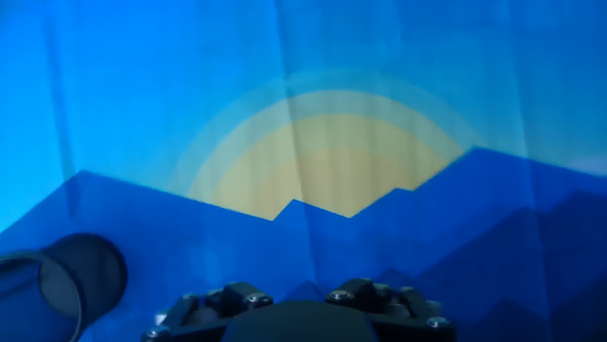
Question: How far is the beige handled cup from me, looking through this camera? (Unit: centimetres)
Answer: I can't see the beige handled cup here.

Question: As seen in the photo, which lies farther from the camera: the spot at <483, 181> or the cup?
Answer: The spot at <483, 181>

